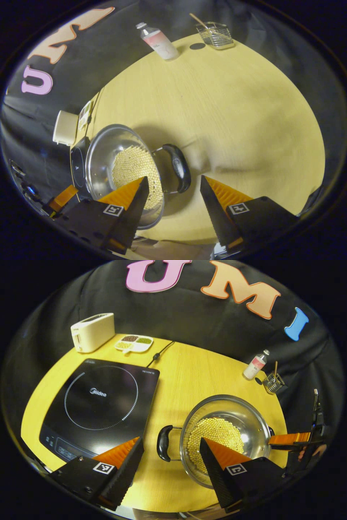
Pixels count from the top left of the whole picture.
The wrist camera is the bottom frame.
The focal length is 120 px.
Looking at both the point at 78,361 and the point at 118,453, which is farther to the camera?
the point at 78,361

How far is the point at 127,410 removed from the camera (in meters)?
0.22

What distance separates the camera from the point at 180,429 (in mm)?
264

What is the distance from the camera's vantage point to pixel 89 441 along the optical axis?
156 mm

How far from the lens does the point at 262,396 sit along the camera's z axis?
41.6 centimetres

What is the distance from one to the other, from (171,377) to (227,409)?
0.691 ft

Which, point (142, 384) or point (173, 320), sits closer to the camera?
point (142, 384)

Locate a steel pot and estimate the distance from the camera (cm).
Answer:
(252, 429), 24.8 cm

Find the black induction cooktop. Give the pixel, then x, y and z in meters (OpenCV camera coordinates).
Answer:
(100, 401), at (-0.163, 0.027, 0.218)

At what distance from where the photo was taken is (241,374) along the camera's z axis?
486 millimetres

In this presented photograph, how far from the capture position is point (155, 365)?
40.4 centimetres

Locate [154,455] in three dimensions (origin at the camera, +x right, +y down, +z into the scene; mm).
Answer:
(-42, 165, 213)

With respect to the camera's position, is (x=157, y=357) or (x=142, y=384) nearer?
(x=142, y=384)

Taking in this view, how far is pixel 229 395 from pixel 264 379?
0.41 metres

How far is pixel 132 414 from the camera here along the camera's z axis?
220 millimetres

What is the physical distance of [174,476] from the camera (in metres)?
0.18

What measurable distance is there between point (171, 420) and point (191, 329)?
0.45 meters

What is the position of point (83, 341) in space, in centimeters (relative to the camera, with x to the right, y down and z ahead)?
(-36.2, -22.4, 31.5)

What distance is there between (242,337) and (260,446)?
0.53 m

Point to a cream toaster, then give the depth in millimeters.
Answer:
[93,331], 316 millimeters
